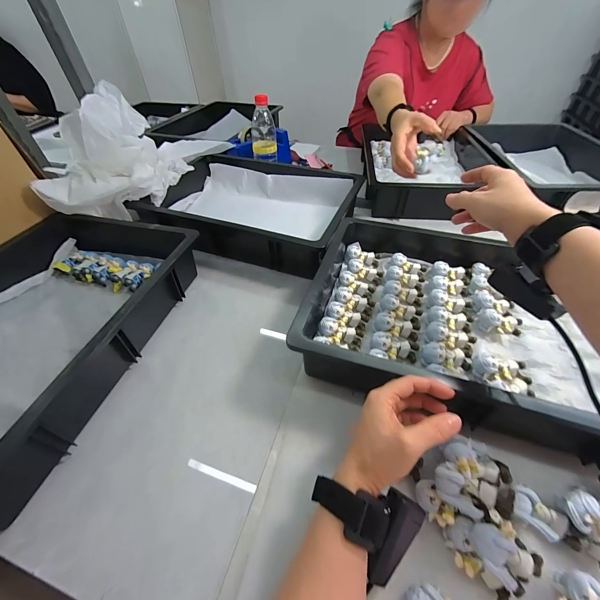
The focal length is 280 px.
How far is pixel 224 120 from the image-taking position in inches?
42.76

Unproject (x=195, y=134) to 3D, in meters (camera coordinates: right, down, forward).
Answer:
(-0.358, -0.570, 0.972)

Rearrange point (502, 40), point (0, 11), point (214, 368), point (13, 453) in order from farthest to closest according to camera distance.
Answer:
point (502, 40) → point (0, 11) → point (214, 368) → point (13, 453)

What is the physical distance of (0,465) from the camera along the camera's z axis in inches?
10.16

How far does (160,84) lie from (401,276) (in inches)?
100.33

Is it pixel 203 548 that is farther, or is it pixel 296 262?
pixel 296 262

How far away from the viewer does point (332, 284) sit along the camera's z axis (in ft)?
1.592

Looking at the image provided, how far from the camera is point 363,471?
0.235 metres

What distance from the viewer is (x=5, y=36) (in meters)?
1.446

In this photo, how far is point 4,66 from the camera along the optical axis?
4.738ft

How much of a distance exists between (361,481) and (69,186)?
667 mm

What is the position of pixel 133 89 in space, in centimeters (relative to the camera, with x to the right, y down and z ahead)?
(-113.6, -144.1, 193.4)

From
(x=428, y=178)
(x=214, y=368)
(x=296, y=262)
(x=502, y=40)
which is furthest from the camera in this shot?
(x=502, y=40)

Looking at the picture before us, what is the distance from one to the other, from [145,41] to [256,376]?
8.548 feet

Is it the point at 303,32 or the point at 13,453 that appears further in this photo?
the point at 303,32

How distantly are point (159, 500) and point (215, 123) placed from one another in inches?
45.83

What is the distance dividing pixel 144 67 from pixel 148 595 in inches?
107.17

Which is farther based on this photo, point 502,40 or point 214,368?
point 502,40

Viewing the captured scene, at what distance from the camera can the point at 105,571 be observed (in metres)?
0.268

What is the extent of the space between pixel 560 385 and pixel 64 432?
0.592m

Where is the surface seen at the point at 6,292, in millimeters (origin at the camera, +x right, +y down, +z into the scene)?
(-493, -13, 475)

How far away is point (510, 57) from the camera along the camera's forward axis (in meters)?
1.725

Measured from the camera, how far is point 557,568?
0.258 metres
